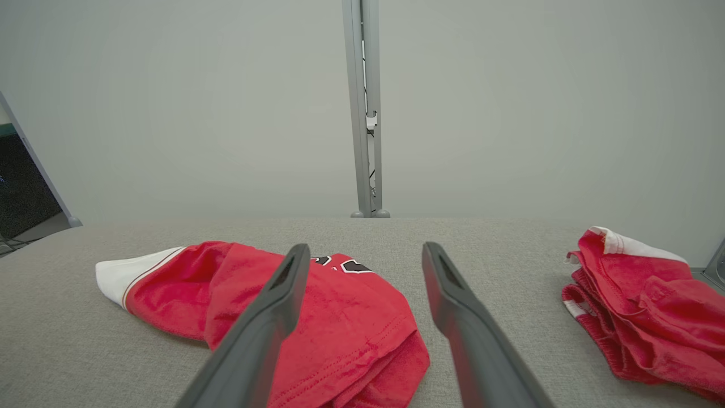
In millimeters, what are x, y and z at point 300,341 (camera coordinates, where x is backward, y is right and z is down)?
(-187, -41, 76)

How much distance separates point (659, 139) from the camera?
2.023 feet

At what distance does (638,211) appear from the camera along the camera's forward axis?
2.306 feet

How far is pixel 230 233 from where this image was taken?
459 mm

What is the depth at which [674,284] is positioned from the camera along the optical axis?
213 millimetres

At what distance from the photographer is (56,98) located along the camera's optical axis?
72.7cm

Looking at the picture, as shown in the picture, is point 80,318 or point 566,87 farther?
point 566,87

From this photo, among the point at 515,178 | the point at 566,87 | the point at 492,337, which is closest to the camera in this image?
the point at 492,337

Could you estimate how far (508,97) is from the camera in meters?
0.621

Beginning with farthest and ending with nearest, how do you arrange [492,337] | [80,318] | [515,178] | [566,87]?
[515,178]
[566,87]
[80,318]
[492,337]

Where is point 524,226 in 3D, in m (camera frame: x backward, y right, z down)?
(-0.441, 0.257, -0.003)

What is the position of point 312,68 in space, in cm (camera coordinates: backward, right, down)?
(-63.7, -11.1, -36.5)

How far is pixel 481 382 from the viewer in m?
0.060

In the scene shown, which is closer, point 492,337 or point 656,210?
point 492,337

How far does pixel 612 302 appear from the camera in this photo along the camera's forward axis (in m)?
0.220

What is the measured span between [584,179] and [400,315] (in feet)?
2.393

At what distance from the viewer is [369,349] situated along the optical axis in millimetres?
191

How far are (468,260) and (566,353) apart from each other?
0.465ft

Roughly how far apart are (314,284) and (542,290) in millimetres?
250

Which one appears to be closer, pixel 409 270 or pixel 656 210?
pixel 409 270

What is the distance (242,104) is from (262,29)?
17.4 centimetres

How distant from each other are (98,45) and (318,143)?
586mm

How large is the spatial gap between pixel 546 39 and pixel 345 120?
458 millimetres
